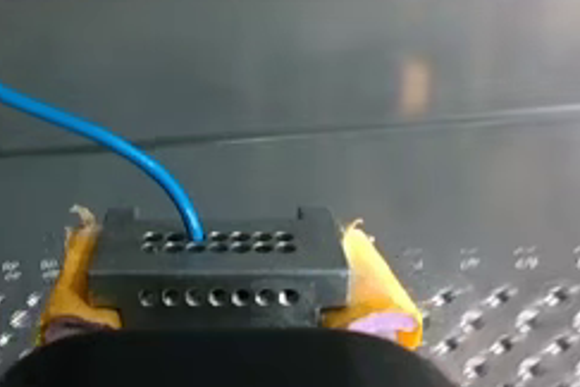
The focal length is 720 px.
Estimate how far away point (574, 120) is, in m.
0.250
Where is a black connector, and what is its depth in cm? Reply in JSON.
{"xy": [223, 280], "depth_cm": 10.9}
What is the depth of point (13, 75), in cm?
30.8
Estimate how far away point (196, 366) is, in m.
0.077
